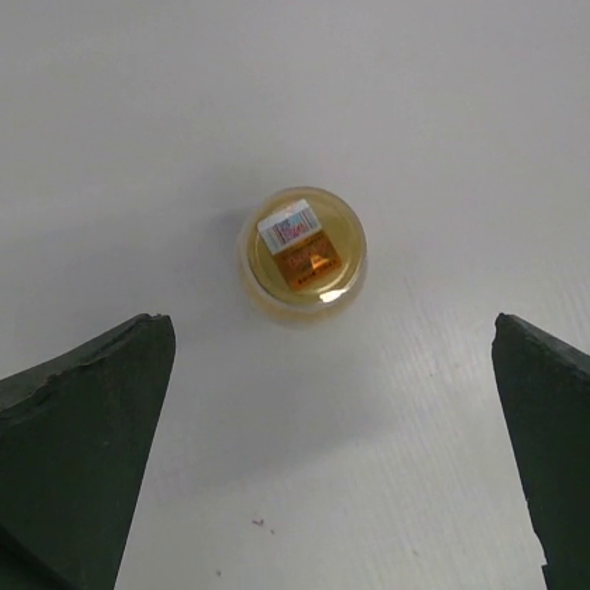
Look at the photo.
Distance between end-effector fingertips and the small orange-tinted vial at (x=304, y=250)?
2.9 cm

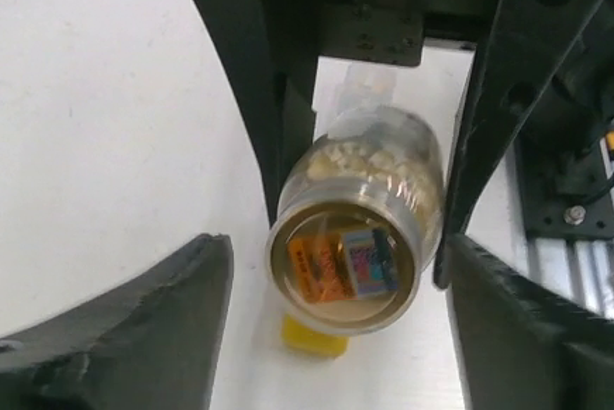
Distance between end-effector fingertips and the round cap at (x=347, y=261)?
1.4 cm

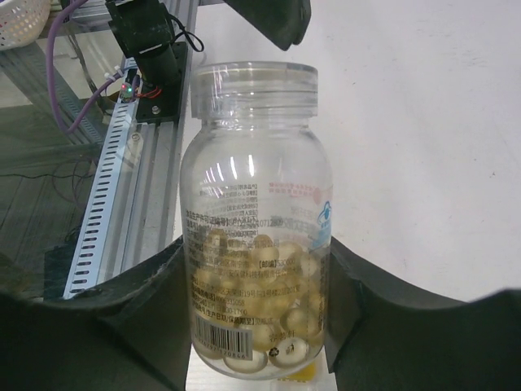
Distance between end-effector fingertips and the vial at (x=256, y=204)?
6.4 cm

